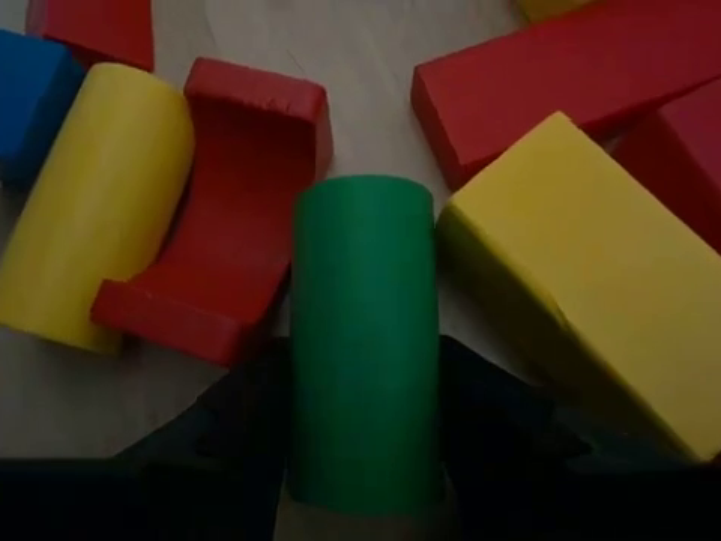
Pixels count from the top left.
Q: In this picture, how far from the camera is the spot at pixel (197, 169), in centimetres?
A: Roughly 10.4 centimetres
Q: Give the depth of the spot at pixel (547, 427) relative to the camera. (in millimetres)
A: Roughly 68 millimetres
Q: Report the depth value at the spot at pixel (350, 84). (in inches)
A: Roughly 4.5 inches
